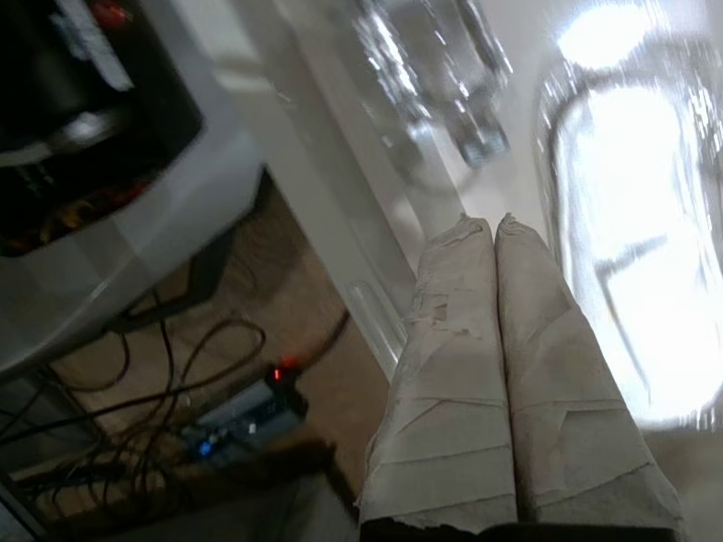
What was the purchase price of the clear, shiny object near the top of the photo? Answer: The purchase price of the clear, shiny object cannot be determined from the photo.
So how far is the spot at <651, 246> from the surface at <483, 150>? Answer in centimetres. Answer: 14.6 centimetres
The surface at <636, 341> and the surface at <631, 101>: which one is nearer to the camera? Answer: the surface at <631, 101>
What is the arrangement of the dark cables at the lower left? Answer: Loose and tangled
So how far away from us is the surface at <219, 9> in this picture? Answer in centimetres. Answer: 23.0 centimetres
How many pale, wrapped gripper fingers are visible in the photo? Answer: There are two pale, wrapped gripper fingers.
